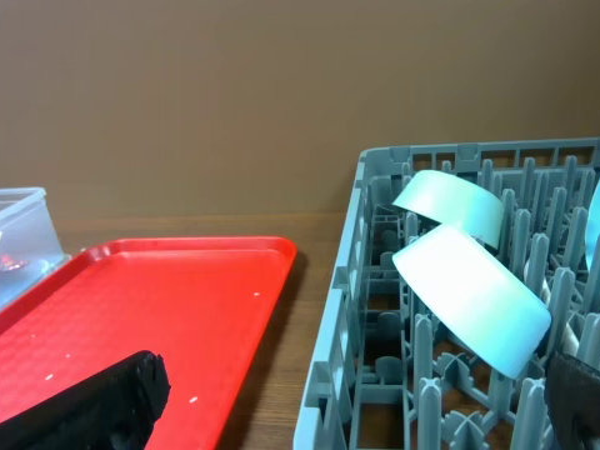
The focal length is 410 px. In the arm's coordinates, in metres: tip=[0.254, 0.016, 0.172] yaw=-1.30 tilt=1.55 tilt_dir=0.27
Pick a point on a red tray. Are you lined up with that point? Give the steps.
Red tray: pixel (173, 298)
Going straight down, the gripper lands: below the image
Error right in the image ~ -0.217 m
Error up in the image ~ 0.299 m
Image right, in the arm's axes = (cos(yaw), sin(yaw)) = (cos(-1.30), sin(-1.30)) = (0.267, -0.964)
Image up, in the arm's axes = (-sin(yaw), cos(yaw)) = (0.964, 0.267)
Move = error right * image right + error up * image up = -0.217 * (0.267, -0.964) + 0.299 * (0.964, 0.267) = (0.230, 0.289) m
Target = tip + move = (0.254, 0.016) + (0.230, 0.289) = (0.484, 0.305) m
Length of the move = sqrt(0.230**2 + 0.289**2) = 0.369 m
Lined up (within 0.02 m)? 0.369 >= 0.02, so no
